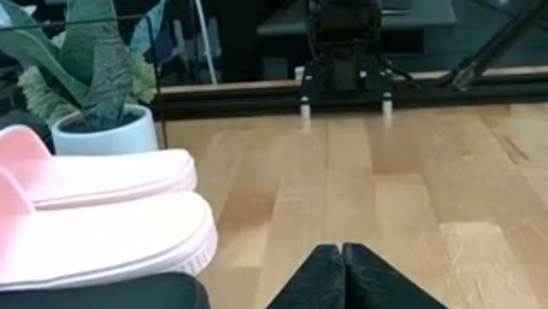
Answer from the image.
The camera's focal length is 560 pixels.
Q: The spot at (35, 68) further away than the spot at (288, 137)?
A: nope
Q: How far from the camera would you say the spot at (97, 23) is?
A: ~0.469 meters
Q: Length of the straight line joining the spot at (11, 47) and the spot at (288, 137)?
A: ~0.316 meters
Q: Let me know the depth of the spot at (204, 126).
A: ~0.734 meters
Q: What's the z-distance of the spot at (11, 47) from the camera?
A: ~0.492 meters
